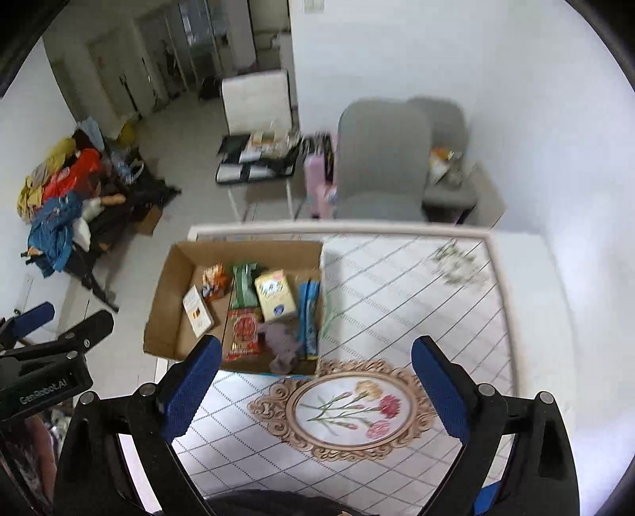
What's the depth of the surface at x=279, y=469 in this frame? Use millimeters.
351 mm
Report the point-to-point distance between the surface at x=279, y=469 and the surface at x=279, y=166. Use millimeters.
1200 mm
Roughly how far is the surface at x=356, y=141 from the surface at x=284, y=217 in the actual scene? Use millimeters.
813 mm
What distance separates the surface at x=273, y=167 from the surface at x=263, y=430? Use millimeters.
1124 mm
